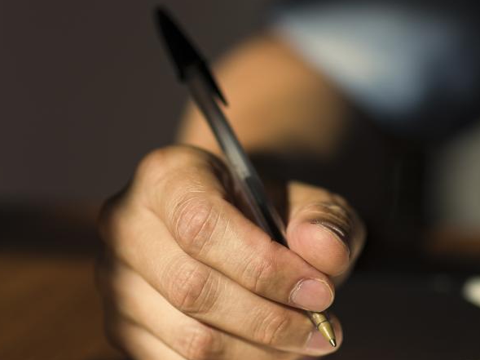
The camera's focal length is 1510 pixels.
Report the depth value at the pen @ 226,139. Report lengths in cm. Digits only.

49.9

